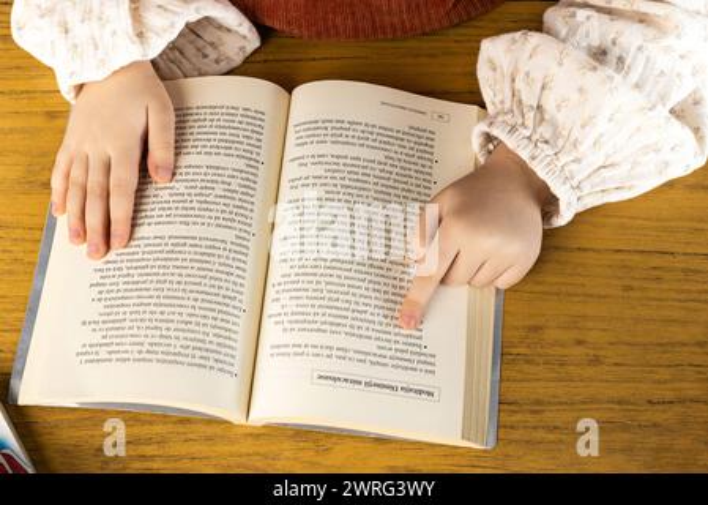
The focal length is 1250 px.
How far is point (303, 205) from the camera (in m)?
0.744
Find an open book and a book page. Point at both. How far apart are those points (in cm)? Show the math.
Open book: at (276, 276), depth ≈ 73.2 cm
Book page: at (360, 267), depth ≈ 72.7 cm
Difference in the image plane ≈ 4.9 cm
Depth difference = 73.2 − 72.7 = 0.5 cm
Distance = √(difference in the image plane² + depth difference²) = √(4.9² + 0.5²) = 4.9 cm
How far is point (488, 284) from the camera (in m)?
0.739
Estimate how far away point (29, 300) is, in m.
0.751
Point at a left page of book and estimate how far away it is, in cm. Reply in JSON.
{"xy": [171, 270], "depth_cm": 72.7}
